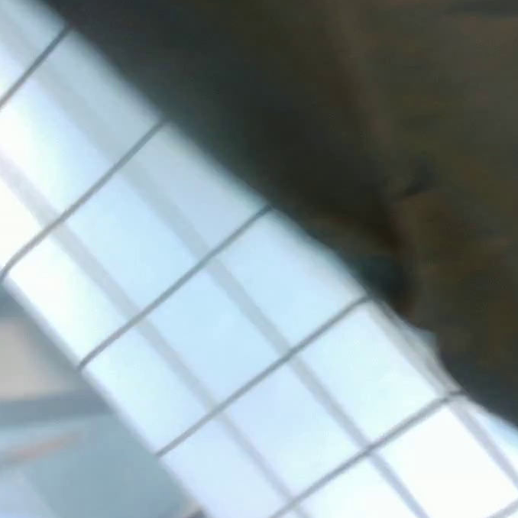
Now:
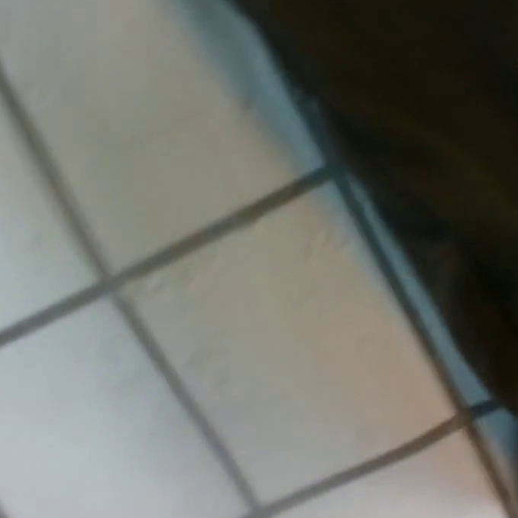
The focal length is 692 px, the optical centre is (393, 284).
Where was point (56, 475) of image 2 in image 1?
[218, 352]
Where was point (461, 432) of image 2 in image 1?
[373, 303]
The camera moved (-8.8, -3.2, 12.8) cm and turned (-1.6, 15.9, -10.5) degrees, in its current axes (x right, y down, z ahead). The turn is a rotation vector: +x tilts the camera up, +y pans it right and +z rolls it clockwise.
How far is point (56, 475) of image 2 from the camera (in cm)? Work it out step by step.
In image 1: (218, 352)
Lens distortion: small
Without the rotation = (218, 352) rotated by (1.6, -15.9, 10.5) degrees = (-16, 284)
Parallax in y = 284 - 475 = -191 px
Pixels from centre = 284 - 284 = 0 px
Depth = (focal length · move down - pixels from centre · move ahead) / parallax = (692 · (-3.2) - 0 · 12.8) / (-191) = (-2214.4 - 0) / (-191) = -2214.4 / (-191) = 11.6 cm
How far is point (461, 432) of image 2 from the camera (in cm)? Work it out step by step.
In image 1: (373, 303)
Lens distortion: small
Without the rotation = (373, 303) rotated by (1.6, -15.9, 10.5) degrees = (174, 262)
Parallax in x = 174 - 461 = -287 px
Pixels from centre = 174 - 393 = -219 px
Depth = (focal length · move right - pixels from centre · move ahead) / parallax = (692 · (-8.8) - (-219) · 12.8) / (-287) = (-6089.6 - (-2803.2)) / (-287) = -3286.4 / (-287) = 11.5 cm
